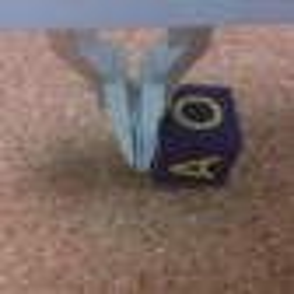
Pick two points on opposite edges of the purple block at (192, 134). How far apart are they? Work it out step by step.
Actual size ≈ 3.7 cm
Opposite edges: (159, 134), (239, 134)
Apparent size = 239 − 159 = 80 px
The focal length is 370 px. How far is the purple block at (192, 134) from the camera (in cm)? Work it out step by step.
Distance from the camera = focal length × actual size / apparent size = 370 × 3.7 / 80 = 17.1 cm
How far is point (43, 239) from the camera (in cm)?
17.1
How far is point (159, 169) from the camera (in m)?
0.186
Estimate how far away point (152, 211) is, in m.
0.173
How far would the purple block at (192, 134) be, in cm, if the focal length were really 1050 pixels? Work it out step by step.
Distance from the camera = focal length × actual size / apparent size = 1050 × 3.7 / 80 = 48.6 cm
